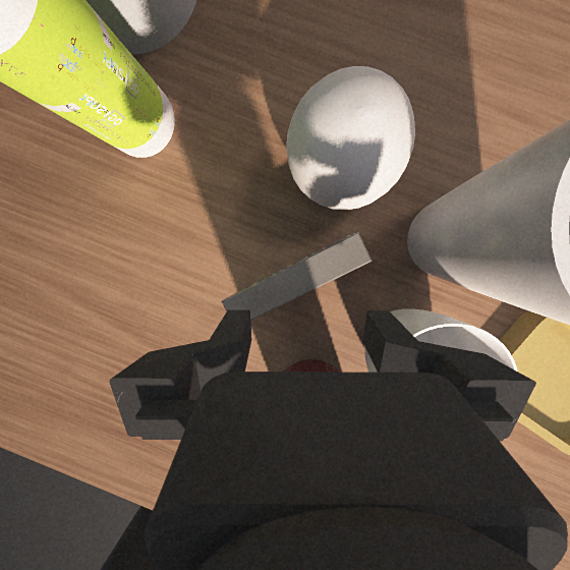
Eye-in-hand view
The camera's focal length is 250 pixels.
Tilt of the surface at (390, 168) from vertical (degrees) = 39°
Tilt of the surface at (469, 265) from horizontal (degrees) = 85°
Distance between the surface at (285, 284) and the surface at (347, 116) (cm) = 8.3 cm
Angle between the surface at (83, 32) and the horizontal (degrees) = 90°
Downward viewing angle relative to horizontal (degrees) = 82°
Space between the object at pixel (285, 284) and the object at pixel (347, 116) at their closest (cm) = 1.4 cm
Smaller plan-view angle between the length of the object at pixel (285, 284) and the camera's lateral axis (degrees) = 27°
